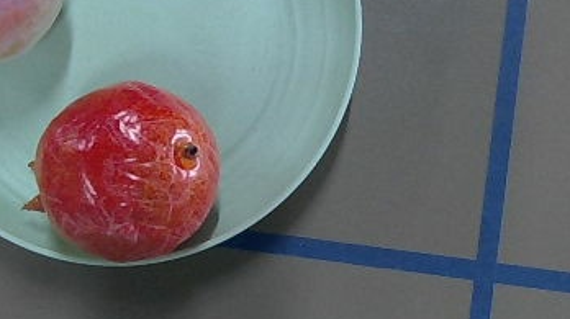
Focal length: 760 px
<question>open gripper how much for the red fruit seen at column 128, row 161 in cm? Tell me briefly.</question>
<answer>7.7 cm</answer>
